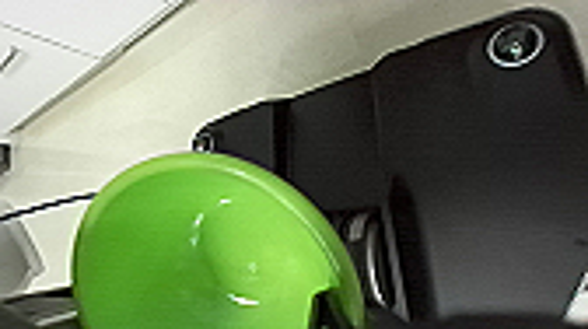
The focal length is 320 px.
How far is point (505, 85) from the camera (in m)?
0.380
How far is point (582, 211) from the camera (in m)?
0.327
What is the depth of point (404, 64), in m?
0.451
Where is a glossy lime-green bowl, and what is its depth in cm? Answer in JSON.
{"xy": [211, 253], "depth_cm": 16.5}
